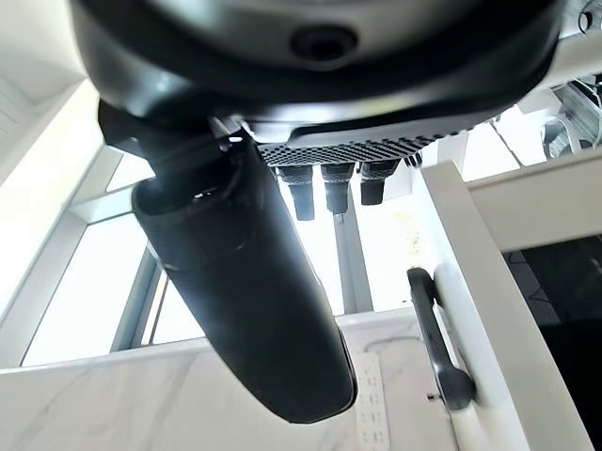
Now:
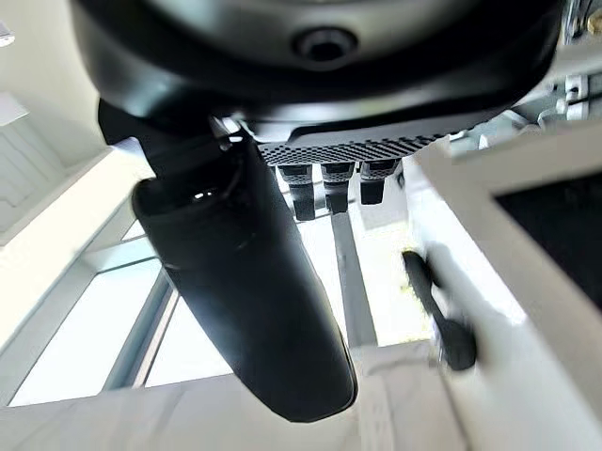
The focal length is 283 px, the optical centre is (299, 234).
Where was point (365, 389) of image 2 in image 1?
[361, 365]
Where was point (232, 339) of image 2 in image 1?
on the gripper
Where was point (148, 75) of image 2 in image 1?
on the gripper
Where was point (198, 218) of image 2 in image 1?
on the gripper
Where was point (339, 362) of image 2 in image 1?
on the gripper
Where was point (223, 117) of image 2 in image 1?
on the gripper
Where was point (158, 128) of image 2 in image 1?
on the gripper
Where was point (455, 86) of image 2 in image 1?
on the gripper
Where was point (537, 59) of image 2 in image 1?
on the gripper
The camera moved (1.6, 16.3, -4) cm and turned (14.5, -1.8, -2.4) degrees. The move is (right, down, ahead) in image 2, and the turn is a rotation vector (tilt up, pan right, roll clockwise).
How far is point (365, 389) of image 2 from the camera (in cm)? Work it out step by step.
In image 1: (361, 365)
Lens distortion: small
Without the rotation = (361, 365) rotated by (-14.5, 1.8, 2.4) degrees = (374, 471)
Disparity in y = 471 - 389 = 82 px
Pixels from centre = 471 - 234 = 237 px
Depth = (focal length × move down - pixels from centre × move ahead) / disparity = (283 × 16.3 - 237 × (-4)) / 82 = (4612.9 - (-948)) / 82 = 5560.9 / 82 = 67.8 cm
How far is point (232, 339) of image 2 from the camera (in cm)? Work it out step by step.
In image 1: it moves with the camera, so can't triangulate
Estimated depth ≈ 7.0 cm
